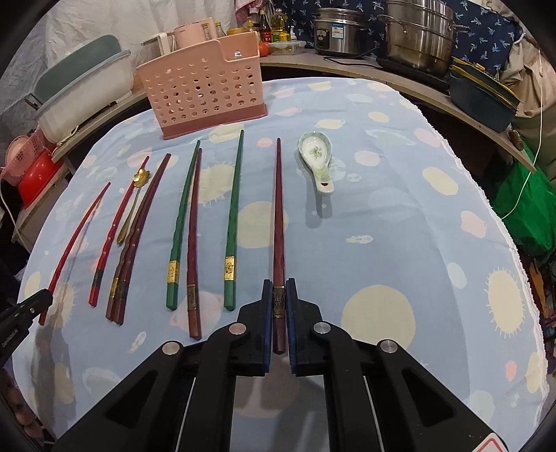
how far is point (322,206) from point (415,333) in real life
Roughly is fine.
13 cm

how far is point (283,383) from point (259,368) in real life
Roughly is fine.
7 cm

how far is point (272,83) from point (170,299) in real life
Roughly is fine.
45 cm

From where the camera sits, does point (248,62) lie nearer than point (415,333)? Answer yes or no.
no

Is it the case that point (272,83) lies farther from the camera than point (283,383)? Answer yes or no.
yes

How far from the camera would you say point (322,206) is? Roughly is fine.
18 cm

